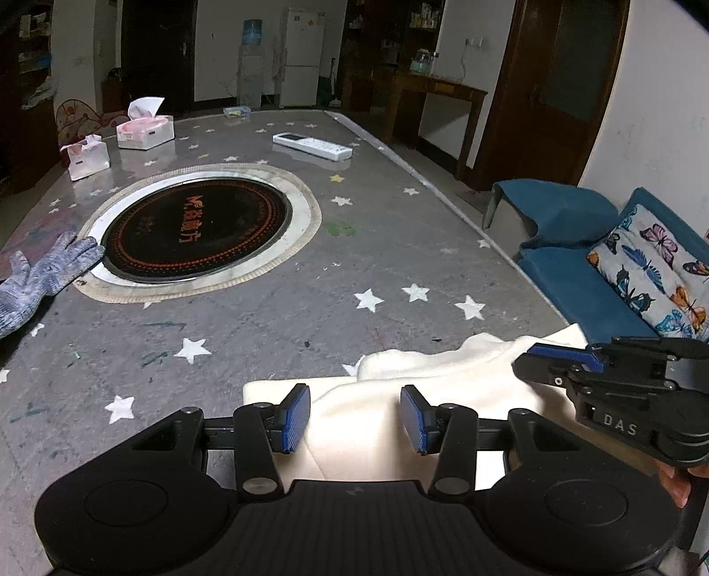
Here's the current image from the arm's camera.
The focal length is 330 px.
The range from the camera to point (433, 91) is 174.5 centimeters.
The range from the camera to the grey star-patterned table at (310, 301) is 26.2 centimeters.
The range from the camera to the round black induction plate at (195, 230) is 32.3 centimeters.
The range from the camera to the cream-white garment at (426, 377) is 18.7 centimeters.
The range from the camera to the white remote at (313, 145) is 50.5 centimeters.
The range from the camera to the blue sofa at (576, 265) is 99.8 centimeters.
